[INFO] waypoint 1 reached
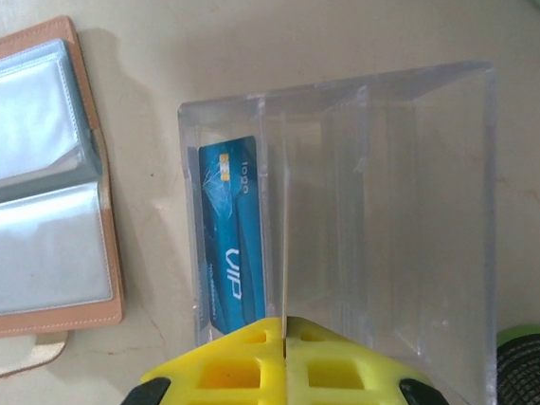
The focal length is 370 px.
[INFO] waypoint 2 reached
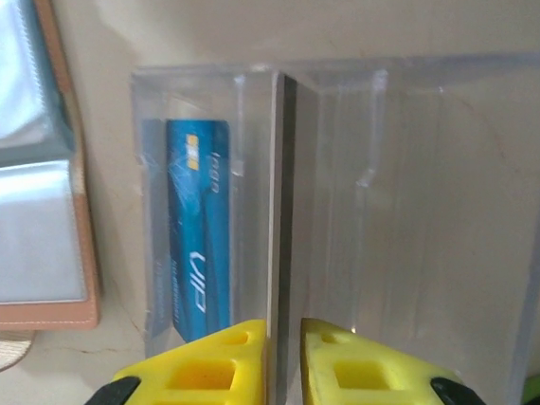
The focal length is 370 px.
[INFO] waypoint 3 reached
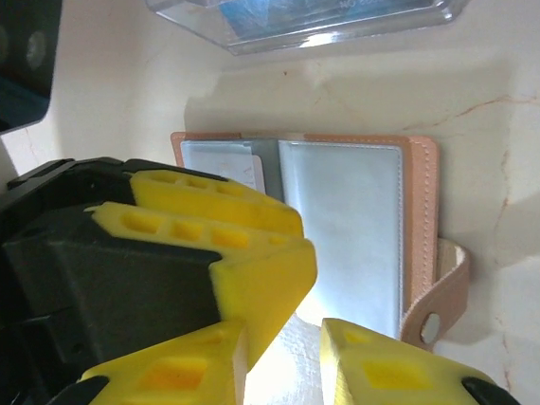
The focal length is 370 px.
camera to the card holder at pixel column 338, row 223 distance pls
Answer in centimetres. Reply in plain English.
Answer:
It's roughly 16.0 cm from the lens.
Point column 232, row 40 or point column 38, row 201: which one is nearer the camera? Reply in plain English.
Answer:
I'd say point column 38, row 201.
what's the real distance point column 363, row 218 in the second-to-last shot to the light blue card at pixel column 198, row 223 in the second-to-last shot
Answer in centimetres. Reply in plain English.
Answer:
Around 6.0 cm.
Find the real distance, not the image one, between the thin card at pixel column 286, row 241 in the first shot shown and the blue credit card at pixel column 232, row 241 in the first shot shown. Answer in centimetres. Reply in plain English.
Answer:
Roughly 2.7 cm in a straight line.
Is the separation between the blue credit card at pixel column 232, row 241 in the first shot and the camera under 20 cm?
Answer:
Yes.
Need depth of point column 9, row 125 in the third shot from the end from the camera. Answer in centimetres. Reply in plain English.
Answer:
It's 19.4 cm away.
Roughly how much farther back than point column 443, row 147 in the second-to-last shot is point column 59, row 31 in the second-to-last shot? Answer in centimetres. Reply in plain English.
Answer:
Depth difference is 2.6 cm.
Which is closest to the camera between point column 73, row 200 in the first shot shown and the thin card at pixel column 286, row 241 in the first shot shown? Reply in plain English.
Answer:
The thin card at pixel column 286, row 241 in the first shot shown, by the look of it.
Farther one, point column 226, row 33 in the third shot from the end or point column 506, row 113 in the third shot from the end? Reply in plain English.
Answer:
That's point column 226, row 33 in the third shot from the end.
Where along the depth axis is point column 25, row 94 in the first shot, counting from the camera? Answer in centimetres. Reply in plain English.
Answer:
Somewhere near 19.0 cm.
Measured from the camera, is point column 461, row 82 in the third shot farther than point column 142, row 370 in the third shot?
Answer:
Yes.
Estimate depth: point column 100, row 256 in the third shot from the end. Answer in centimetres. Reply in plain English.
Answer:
About 18.8 cm.
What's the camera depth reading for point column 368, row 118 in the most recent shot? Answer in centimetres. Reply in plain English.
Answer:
Maybe 14.8 cm.
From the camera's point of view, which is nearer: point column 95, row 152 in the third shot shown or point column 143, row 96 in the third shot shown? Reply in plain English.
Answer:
Point column 143, row 96 in the third shot shown, by the look of it.
